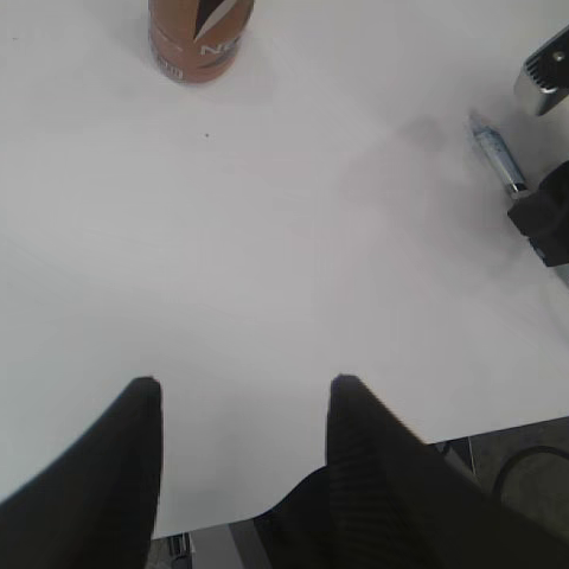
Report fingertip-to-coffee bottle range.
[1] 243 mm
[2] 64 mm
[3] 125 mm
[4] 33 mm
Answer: [1]
